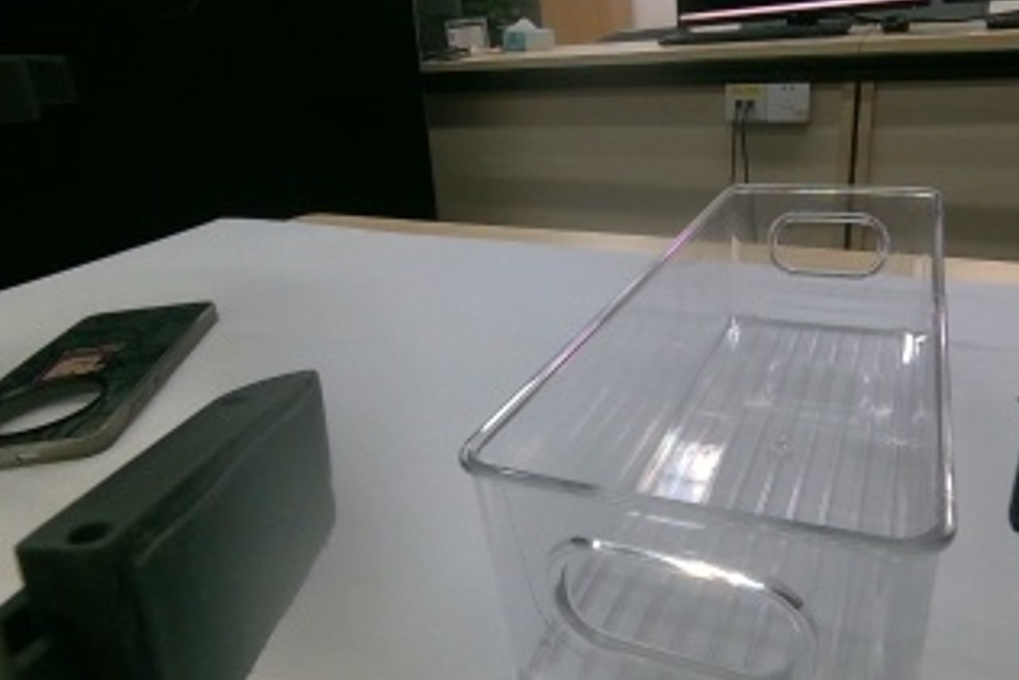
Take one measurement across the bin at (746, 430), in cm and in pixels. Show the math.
Real size ≈ 10.0 cm
Opposite edges: (459, 459), (952, 459)
Size in pixels = 952 - 459 = 493 px
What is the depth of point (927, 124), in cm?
138.3
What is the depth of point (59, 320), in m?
0.465
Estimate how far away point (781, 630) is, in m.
0.146
